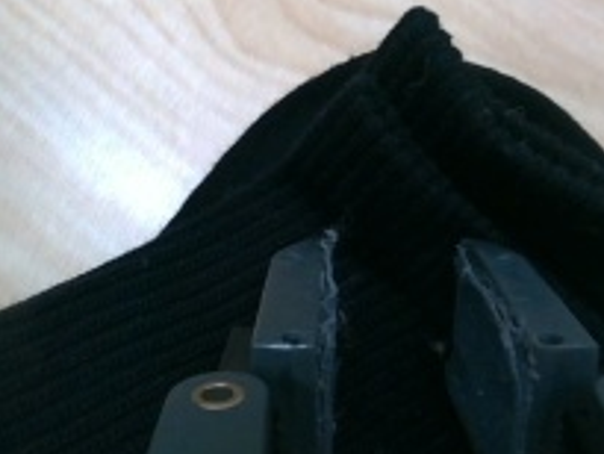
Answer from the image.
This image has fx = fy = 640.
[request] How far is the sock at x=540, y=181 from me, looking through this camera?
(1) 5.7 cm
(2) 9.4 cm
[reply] (2)
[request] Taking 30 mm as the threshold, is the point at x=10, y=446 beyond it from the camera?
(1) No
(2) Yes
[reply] (2)
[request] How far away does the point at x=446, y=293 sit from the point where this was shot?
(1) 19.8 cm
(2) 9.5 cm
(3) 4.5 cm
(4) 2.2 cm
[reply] (2)
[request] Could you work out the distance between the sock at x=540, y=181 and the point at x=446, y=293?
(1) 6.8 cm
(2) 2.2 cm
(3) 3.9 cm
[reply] (2)
